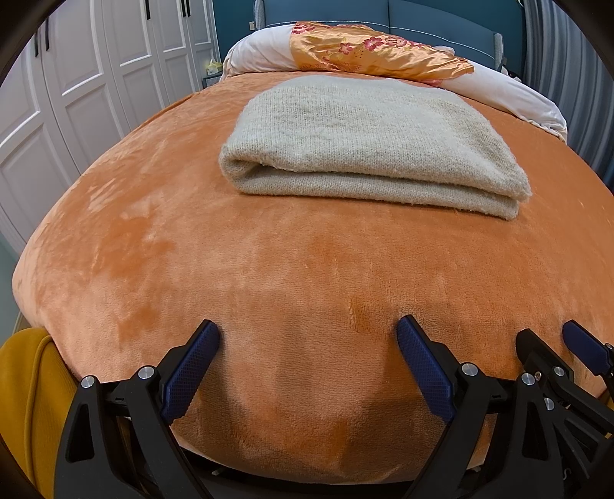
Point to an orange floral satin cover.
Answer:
(368, 46)

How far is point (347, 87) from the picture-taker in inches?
6.66

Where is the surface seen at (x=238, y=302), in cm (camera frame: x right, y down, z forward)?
(-3.4, 2.2, 11.2)

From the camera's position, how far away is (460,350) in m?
0.091

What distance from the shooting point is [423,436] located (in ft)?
0.228

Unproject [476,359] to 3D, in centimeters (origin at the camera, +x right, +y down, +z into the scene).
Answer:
(8.2, 5.0, 8.6)

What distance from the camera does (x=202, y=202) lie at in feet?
0.544

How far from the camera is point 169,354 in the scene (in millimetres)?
74

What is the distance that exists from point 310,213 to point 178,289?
0.093 m

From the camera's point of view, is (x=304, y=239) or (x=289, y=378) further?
(x=304, y=239)

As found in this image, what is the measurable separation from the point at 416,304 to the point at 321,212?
82mm

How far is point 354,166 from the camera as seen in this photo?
0.462 feet

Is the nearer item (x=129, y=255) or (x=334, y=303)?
(x=334, y=303)

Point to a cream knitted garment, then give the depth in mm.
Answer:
(368, 142), 138 mm

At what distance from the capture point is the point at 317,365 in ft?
0.306

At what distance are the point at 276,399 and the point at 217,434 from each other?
32 millimetres

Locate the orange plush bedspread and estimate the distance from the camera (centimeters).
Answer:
(192, 238), 14.1 centimeters

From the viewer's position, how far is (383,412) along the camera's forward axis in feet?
0.260

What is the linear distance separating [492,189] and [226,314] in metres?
0.189
